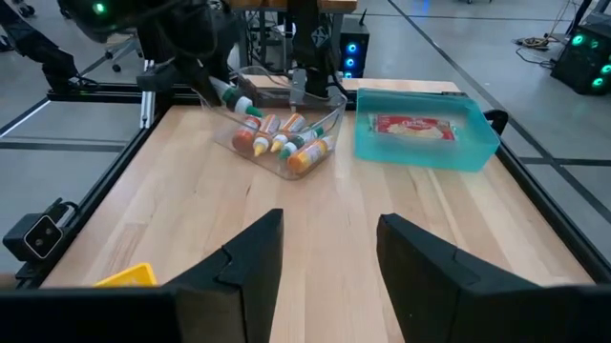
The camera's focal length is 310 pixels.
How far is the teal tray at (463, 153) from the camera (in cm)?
59.6
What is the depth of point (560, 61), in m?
3.065
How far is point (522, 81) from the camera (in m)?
3.057
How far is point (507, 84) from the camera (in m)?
2.986
